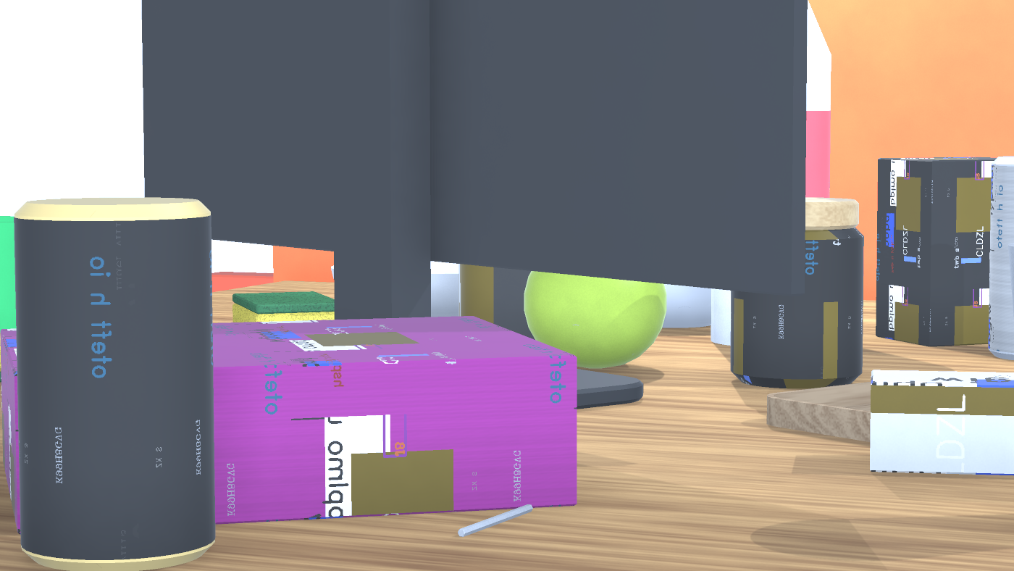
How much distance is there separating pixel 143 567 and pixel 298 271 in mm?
1181

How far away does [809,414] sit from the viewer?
1.016m

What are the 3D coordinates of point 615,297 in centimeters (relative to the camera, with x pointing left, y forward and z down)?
(-6.2, 122.4, 0.7)

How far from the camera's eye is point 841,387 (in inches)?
42.43

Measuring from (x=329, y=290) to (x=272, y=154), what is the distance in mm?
548

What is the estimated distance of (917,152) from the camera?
1673 mm

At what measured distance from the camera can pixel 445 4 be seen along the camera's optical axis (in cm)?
111.2

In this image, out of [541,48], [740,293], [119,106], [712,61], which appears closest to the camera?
[712,61]

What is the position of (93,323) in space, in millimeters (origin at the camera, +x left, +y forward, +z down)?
(135, 704, 12)

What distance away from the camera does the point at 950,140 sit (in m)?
1.663

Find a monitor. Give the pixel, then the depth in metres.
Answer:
[489,140], 1.088 metres

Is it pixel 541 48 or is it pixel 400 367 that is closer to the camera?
pixel 400 367

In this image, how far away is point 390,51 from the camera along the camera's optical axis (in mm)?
1108

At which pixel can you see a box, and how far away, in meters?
[933,250], 1.366 meters

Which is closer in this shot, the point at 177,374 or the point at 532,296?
the point at 177,374

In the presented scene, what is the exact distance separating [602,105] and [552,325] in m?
0.244

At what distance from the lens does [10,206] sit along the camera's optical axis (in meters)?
5.103

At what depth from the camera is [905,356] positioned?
4.324 feet
